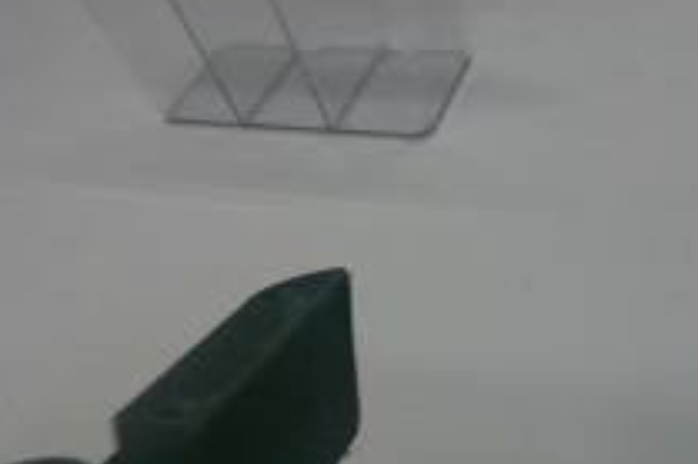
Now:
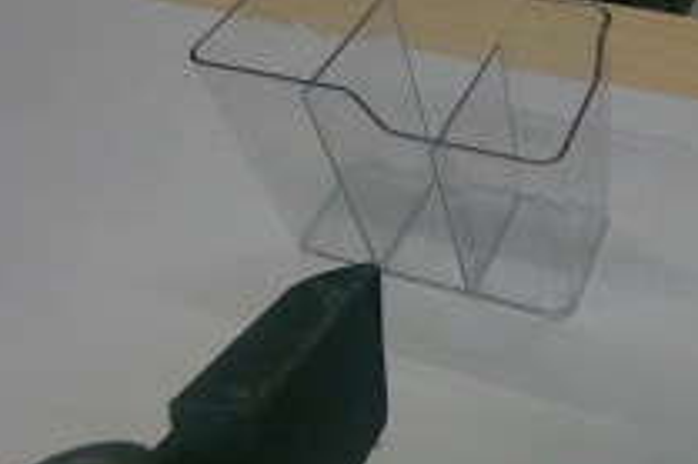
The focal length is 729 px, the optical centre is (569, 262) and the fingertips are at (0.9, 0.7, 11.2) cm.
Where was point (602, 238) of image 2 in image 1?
[463, 74]
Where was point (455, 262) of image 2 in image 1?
[316, 108]
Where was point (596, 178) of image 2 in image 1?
[440, 9]
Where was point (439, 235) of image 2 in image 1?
[300, 90]
